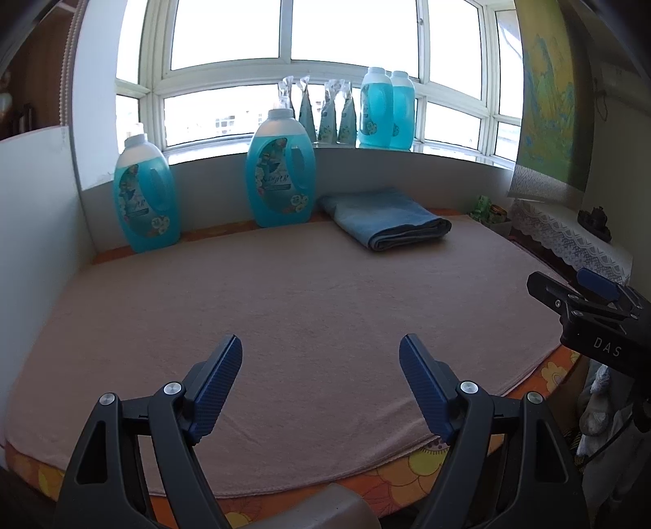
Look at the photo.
At which pixel can you see a pink towel-covered table, and how far away, in inches? -> <285, 317>, 12.2 inches
Hey, which is nearer the camera, the point at <535, 226> or the point at <492, 146>? -> point at <535, 226>
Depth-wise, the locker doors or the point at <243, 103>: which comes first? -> Can't see any locker doors
Between the point at <234, 201> and the point at <260, 166>, what's closest to the camera? -> point at <260, 166>
